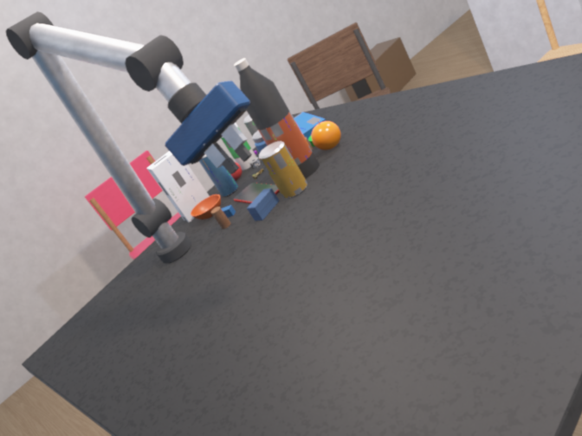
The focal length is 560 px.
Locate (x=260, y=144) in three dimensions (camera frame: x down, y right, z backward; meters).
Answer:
(-0.186, -0.078, -1.417)

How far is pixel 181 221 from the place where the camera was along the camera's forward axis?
154.9 centimetres

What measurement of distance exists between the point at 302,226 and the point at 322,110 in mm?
663

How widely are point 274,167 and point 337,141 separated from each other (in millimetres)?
223

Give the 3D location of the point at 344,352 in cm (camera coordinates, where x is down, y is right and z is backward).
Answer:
(18.8, 7.4, -78.5)

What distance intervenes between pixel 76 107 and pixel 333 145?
61.0 centimetres

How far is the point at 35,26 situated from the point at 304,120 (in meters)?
0.790

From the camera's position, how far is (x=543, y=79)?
1.157 meters

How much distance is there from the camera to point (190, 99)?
2.936 feet

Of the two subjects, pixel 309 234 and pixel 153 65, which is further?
pixel 309 234

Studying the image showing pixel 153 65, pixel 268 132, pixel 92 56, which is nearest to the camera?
pixel 153 65

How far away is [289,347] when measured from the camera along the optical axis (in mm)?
854

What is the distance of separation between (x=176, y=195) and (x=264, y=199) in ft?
1.025

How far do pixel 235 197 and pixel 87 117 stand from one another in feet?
1.463

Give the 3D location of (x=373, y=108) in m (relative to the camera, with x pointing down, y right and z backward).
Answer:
(-0.294, 0.221, -1.508)

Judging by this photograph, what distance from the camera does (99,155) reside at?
1.207m

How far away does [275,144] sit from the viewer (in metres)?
1.278

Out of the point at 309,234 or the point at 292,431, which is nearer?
the point at 292,431

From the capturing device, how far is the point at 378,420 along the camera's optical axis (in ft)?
2.166

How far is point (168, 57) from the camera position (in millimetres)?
908

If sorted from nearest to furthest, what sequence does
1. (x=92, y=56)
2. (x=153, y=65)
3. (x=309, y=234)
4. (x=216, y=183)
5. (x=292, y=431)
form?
1. (x=292, y=431)
2. (x=153, y=65)
3. (x=92, y=56)
4. (x=309, y=234)
5. (x=216, y=183)

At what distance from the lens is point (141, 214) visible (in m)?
1.293

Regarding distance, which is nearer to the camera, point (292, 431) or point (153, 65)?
point (292, 431)
